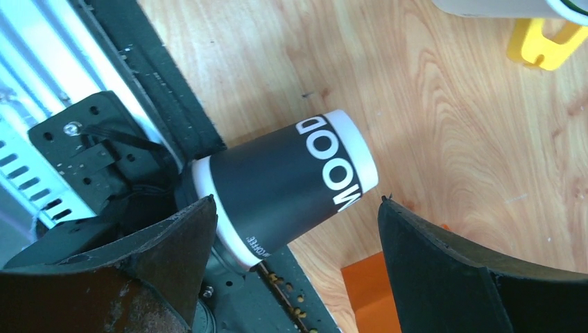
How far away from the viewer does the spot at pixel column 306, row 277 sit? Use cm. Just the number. 31
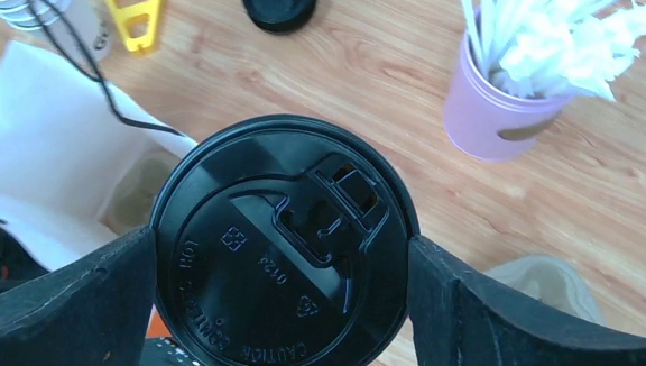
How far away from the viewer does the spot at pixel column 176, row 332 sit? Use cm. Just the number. 14
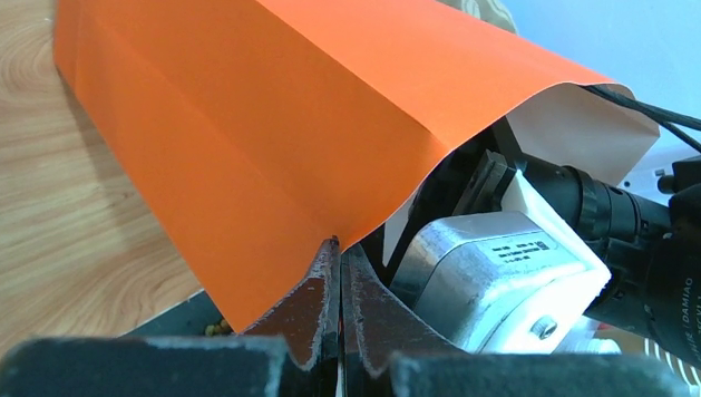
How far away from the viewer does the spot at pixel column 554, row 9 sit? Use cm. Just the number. 76
